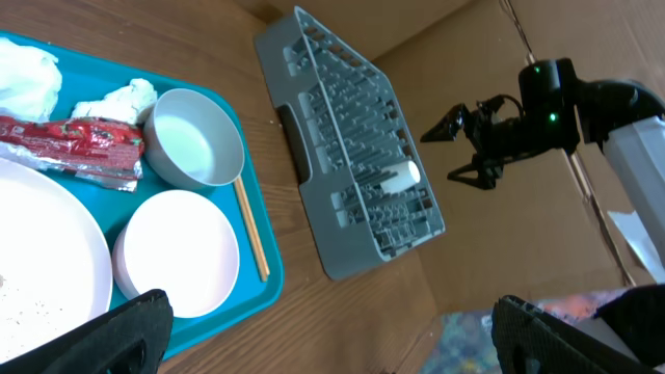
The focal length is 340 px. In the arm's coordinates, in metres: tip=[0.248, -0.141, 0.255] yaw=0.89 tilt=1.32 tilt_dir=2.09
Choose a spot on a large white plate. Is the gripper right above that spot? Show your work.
Large white plate: at (56, 273)
Going straight down, the gripper lands: below the image
Offset right in the image: about -0.006 m
Offset up in the image: about 0.075 m
Image right, in the arm's axes = (cos(yaw), sin(yaw)) = (cos(0.89), sin(0.89)) = (0.629, 0.777)
Image up, in the arm's axes = (-sin(yaw), cos(yaw)) = (-0.777, 0.629)
Move = offset right * image right + offset up * image up = -0.006 * (0.629, 0.777) + 0.075 * (-0.777, 0.629) = (-0.062, 0.043) m
Goal = tip + move = (0.248, -0.141) + (-0.062, 0.043) = (0.186, -0.098) m
Distance to move = sqrt((-0.062)^2 + 0.043^2) = 0.075 m
Lined up (within 0.02 m)? 0.075 >= 0.02, so no
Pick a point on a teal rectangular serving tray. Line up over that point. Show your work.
Teal rectangular serving tray: at (94, 76)
Going straight down, the gripper lands: below the image
Offset right in the image: about -0.062 m
Offset up in the image: about 0.272 m
Image right, in the arm's axes = (cos(yaw), sin(yaw)) = (cos(0.89), sin(0.89)) = (0.629, 0.777)
Image up, in the arm's axes = (-sin(yaw), cos(yaw)) = (-0.777, 0.629)
Move = offset right * image right + offset up * image up = -0.062 * (0.629, 0.777) + 0.272 * (-0.777, 0.629) = (-0.250, 0.123) m
Goal = tip + move = (0.248, -0.141) + (-0.250, 0.123) = (-0.002, -0.018) m
Distance to move = sqrt((-0.250)^2 + 0.123^2) = 0.279 m
Lined up before moving (within 0.02 m)? 0.279 >= 0.02, so no
